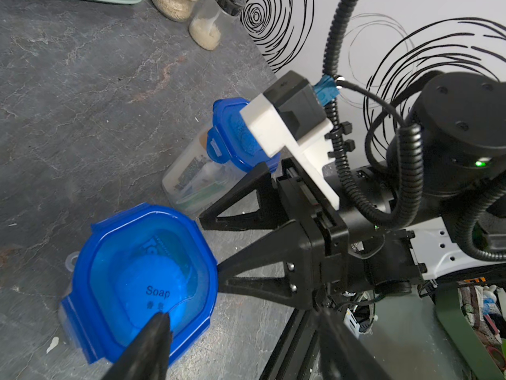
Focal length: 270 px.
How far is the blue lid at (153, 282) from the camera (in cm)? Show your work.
Physical size ≈ 8.3 cm
Opposite edges: (72, 283), (217, 282)
Size in the image = √((217 - 72)² + (283 - 282)²) = 145 px
Depth = focal length × physical size / size in the image = 270 × 8.3 / 145 = 15.5 cm
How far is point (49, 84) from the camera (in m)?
0.318
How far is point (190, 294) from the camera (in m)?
0.167
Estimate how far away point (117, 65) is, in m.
0.393
